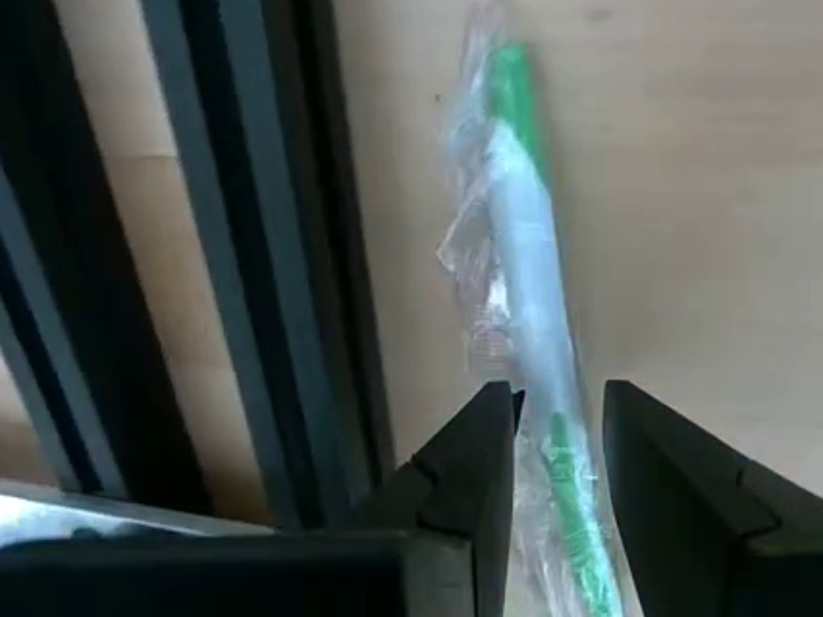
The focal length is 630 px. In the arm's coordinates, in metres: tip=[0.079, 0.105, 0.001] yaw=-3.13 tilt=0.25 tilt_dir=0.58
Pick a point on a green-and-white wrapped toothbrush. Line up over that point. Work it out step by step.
Green-and-white wrapped toothbrush: pixel (525, 247)
Where the gripper would land: (553, 397)
Error right in the image ~ -0.006 m
Error up in the image ~ 0.027 m
Image right, in the arm's axes = (cos(yaw), sin(yaw)) = (cos(-3.13), sin(-3.13)) = (-1.000, -0.012)
Image up, in the arm's axes = (-sin(yaw), cos(yaw)) = (0.012, -1.000)
Move = error right * image right + error up * image up = -0.006 * (-1.000, -0.012) + 0.027 * (0.012, -1.000) = (0.006, -0.027) m
Goal = tip + move = (0.079, 0.105) + (0.006, -0.027) = (0.085, 0.078) m
Distance to move = sqrt(0.006**2 + (-0.027)**2) = 0.028 m
Lined up to begin with (within 0.02 m)? 0.028 >= 0.02, so no
